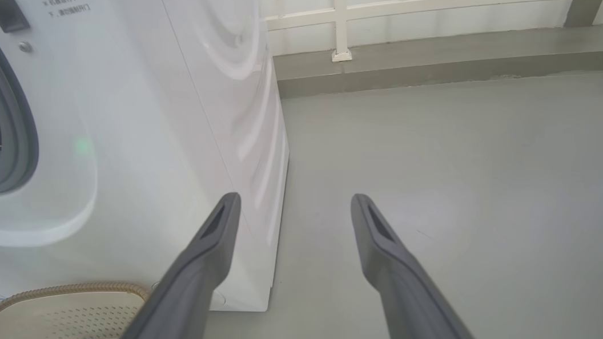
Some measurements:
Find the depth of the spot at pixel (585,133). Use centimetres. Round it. Around 70 centimetres.
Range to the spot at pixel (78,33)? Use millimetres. Around 168 millimetres.
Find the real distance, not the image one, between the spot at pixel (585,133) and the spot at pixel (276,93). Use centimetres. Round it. Around 77 centimetres.
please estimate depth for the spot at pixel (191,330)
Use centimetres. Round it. Around 6 centimetres.
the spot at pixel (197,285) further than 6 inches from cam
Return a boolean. False
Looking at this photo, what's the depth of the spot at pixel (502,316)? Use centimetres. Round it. Around 42 centimetres.
